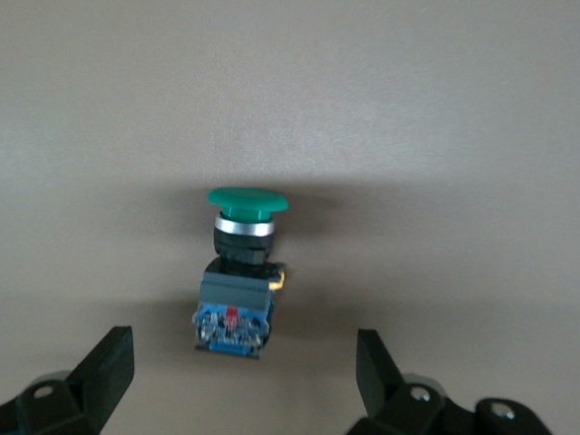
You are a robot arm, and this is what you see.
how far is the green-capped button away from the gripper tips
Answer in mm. approximately 57 mm
